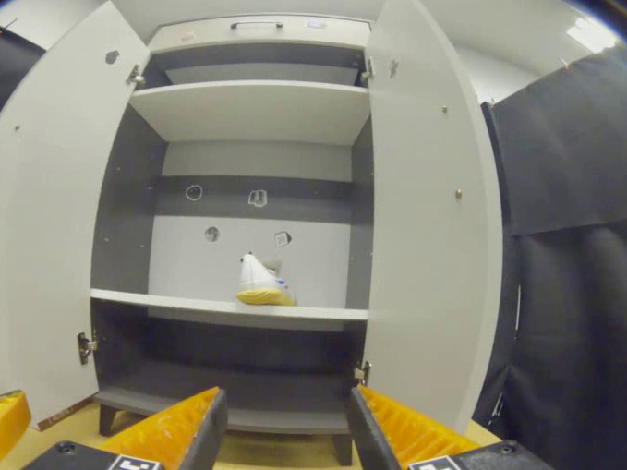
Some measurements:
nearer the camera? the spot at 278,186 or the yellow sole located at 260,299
the yellow sole located at 260,299

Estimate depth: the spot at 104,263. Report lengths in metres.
approximately 0.452 m

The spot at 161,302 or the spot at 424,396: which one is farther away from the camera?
the spot at 161,302

